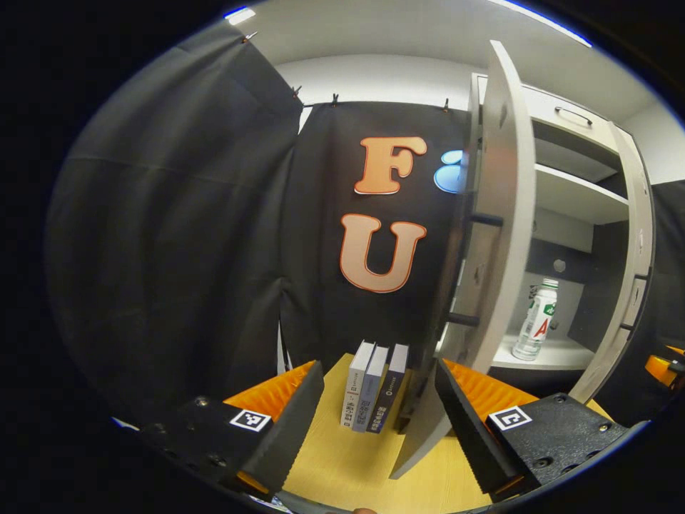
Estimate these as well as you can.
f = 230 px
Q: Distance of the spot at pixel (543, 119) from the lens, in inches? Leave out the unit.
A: 10.8
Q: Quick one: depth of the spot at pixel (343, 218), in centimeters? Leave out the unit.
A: 89.2
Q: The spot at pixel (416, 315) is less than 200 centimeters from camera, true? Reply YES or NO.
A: YES
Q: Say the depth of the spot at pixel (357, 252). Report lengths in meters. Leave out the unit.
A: 0.873
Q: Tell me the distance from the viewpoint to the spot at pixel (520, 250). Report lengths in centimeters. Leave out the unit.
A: 12.4
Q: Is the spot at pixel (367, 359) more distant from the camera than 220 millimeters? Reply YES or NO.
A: YES
